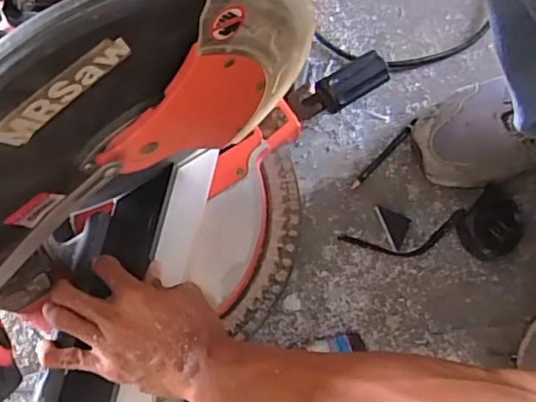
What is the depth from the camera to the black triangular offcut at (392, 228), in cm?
61.1
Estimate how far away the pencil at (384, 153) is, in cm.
63.5
